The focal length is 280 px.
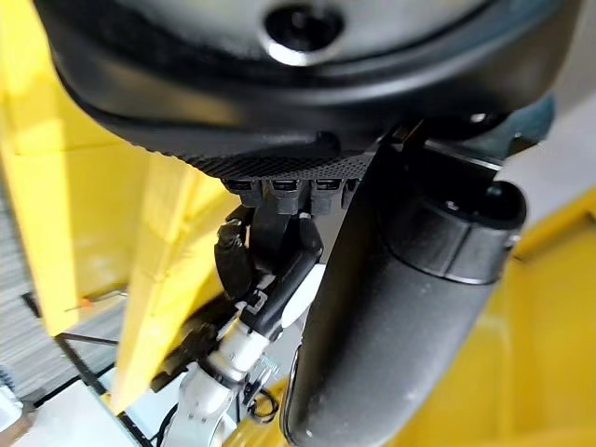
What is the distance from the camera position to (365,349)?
70 mm

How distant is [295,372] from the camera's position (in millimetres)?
97

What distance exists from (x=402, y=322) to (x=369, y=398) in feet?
0.09

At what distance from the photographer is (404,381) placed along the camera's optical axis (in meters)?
0.07

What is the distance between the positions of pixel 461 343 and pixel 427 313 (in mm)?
15

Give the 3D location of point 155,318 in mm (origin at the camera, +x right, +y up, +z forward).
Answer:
(-274, -145, 500)

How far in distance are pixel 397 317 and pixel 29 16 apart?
2.057ft

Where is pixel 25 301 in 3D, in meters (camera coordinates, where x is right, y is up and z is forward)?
(-1.093, -0.250, 1.072)

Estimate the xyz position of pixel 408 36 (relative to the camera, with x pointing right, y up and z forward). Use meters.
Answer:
(0.014, 0.028, 0.040)

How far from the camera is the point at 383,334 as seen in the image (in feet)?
0.22

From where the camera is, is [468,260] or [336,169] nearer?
[468,260]

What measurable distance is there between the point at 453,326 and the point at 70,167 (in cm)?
77.9

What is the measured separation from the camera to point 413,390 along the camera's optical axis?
7.3 cm

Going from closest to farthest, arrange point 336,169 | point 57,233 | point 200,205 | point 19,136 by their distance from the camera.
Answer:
point 336,169 < point 200,205 < point 19,136 < point 57,233

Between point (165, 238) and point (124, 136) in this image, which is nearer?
point (124, 136)

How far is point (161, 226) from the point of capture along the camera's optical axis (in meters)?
0.32

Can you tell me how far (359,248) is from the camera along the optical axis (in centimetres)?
6.6

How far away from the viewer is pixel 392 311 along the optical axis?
0.07 meters

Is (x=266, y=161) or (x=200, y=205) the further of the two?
(x=200, y=205)

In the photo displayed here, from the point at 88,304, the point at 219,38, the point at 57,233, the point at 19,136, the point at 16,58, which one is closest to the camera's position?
the point at 219,38

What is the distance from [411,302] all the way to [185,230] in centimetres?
31.7

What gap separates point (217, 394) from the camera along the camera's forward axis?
297mm

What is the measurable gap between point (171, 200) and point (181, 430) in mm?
248
